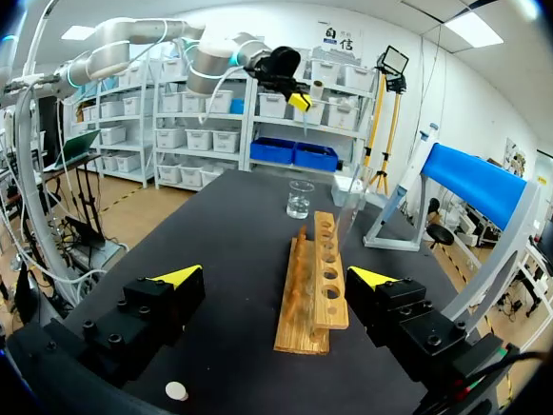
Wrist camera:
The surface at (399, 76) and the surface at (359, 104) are 2 ft apart.
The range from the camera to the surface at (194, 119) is 8 ft.
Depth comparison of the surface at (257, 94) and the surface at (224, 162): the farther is the surface at (224, 162).
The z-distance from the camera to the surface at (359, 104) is 6 ft.
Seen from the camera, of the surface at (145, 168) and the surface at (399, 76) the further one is the surface at (145, 168).
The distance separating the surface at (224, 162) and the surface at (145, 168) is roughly 4 ft.
